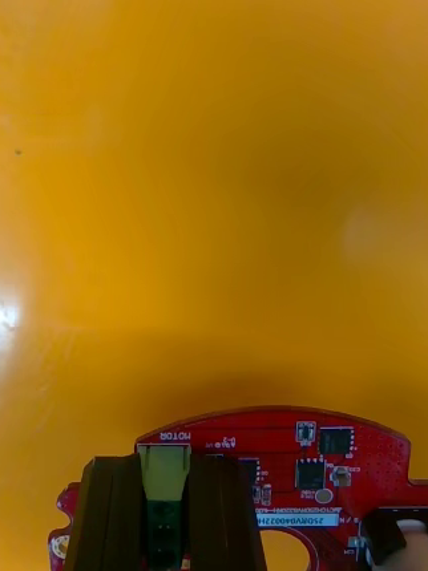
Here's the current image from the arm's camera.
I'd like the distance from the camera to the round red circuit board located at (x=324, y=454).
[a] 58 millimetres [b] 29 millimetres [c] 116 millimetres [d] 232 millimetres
c
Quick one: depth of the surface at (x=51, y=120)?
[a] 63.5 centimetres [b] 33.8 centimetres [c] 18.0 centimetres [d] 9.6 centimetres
d
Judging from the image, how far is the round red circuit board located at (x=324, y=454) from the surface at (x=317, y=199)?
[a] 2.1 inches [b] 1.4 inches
a
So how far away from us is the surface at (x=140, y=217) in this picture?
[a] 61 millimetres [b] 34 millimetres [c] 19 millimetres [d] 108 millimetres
d
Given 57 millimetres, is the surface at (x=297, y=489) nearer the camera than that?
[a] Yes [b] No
b
